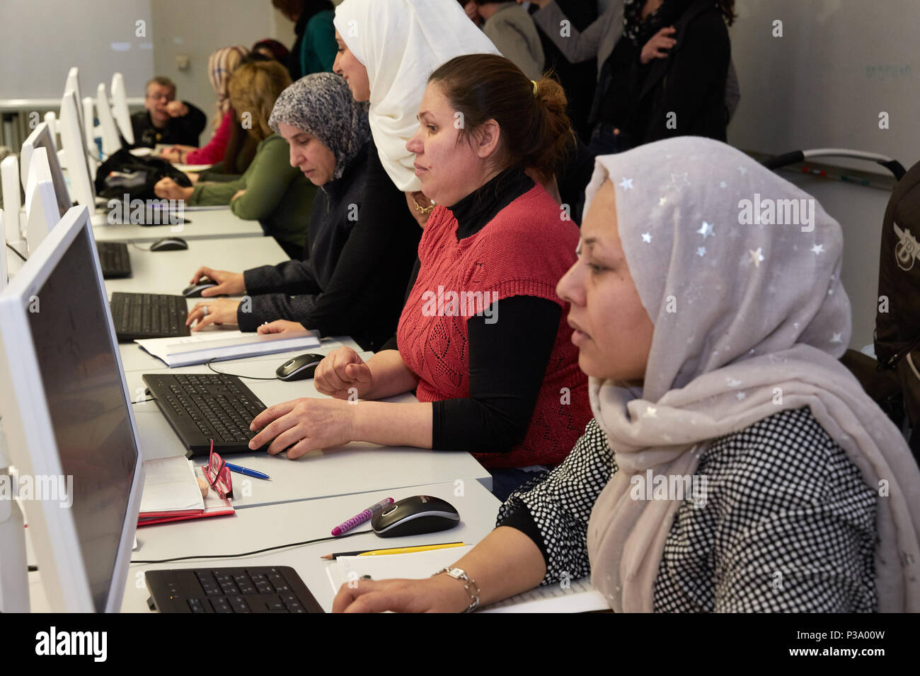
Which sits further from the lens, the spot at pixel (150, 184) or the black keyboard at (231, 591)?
the spot at pixel (150, 184)
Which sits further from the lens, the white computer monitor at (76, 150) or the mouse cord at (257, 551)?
the white computer monitor
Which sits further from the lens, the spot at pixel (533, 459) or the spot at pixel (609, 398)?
the spot at pixel (533, 459)
